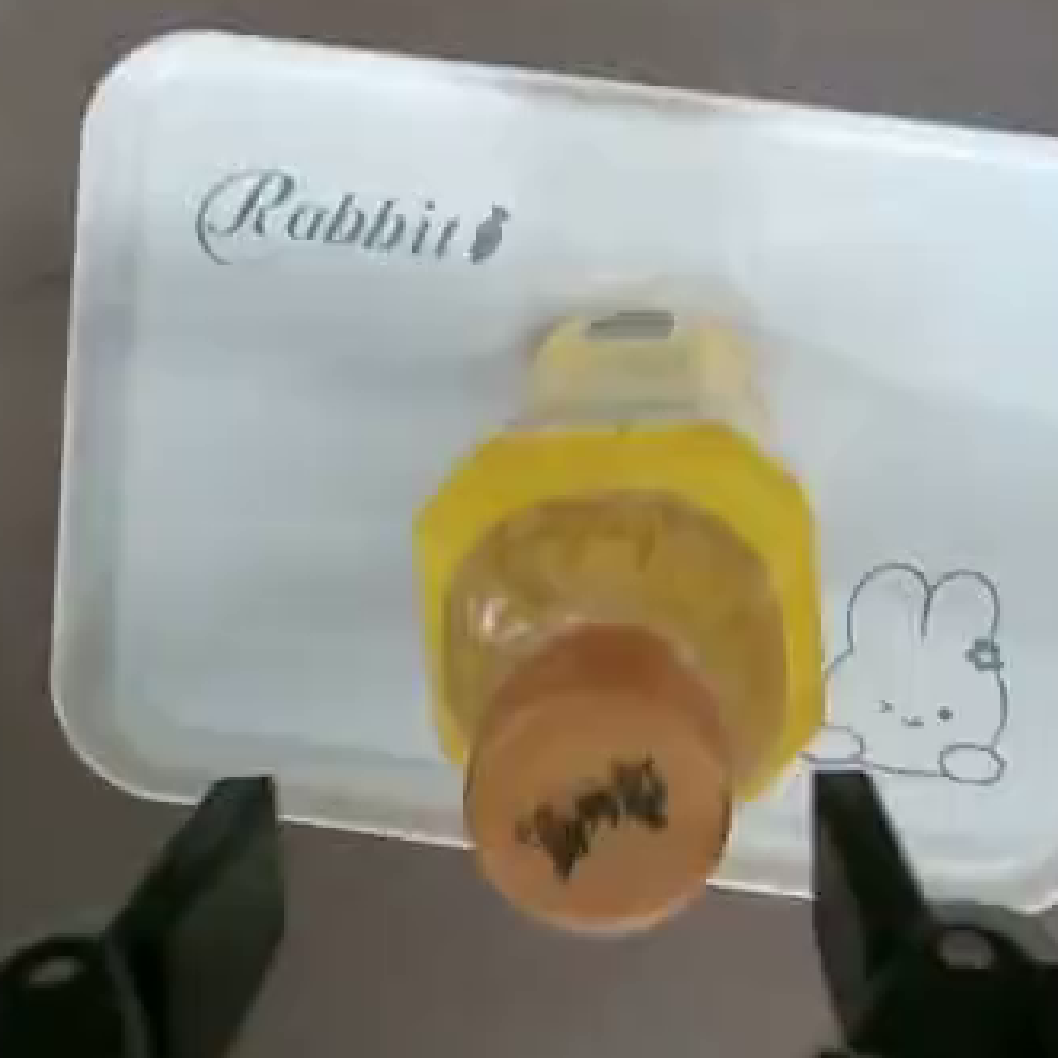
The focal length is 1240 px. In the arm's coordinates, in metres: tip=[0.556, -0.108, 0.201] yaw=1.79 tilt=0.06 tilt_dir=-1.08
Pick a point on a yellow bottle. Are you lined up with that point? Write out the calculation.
Yellow bottle: pixel (621, 544)
Where the gripper would land: (553, 806)
Error right in the picture: about 0.007 m
Error up in the picture: about 0.029 m
Picture right, in the arm's axes = (cos(yaw), sin(yaw)) = (cos(1.79), sin(1.79)) = (-0.217, 0.976)
Picture up, in the arm's axes = (-sin(yaw), cos(yaw)) = (-0.976, -0.217)
Move = error right * picture right + error up * picture up = 0.007 * (-0.217, 0.976) + 0.029 * (-0.976, -0.217) = (-0.030, 0.001) m
Goal = tip + move = (0.556, -0.108) + (-0.030, 0.001) = (0.526, -0.107) m
Length of the move = sqrt((-0.030)^2 + 0.001^2) = 0.030 m
Lined up (within 0.02 m)? 0.030 >= 0.02, so no
